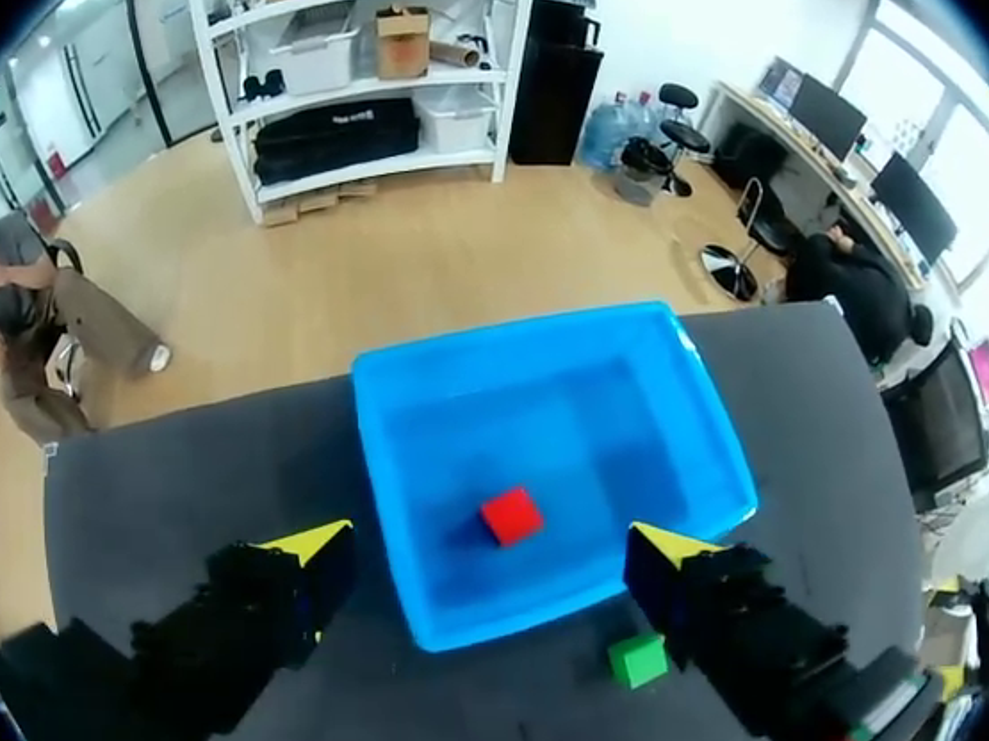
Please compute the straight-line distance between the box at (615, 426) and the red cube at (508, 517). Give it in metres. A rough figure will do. 0.12
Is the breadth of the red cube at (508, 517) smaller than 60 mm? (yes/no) yes
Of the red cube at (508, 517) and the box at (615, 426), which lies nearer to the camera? red cube
